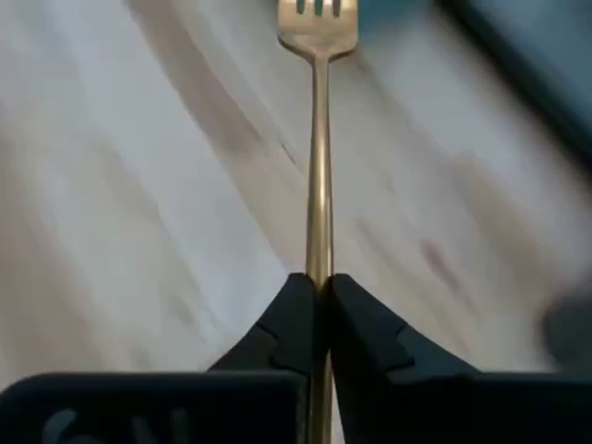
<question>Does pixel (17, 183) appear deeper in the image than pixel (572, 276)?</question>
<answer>No</answer>
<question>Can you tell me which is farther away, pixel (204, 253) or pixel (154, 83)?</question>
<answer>Pixel (154, 83)</answer>
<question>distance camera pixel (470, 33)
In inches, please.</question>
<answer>12.2 inches</answer>
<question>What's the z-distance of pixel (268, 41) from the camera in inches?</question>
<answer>10.2 inches</answer>
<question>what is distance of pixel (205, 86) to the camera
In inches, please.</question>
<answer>9.2 inches</answer>
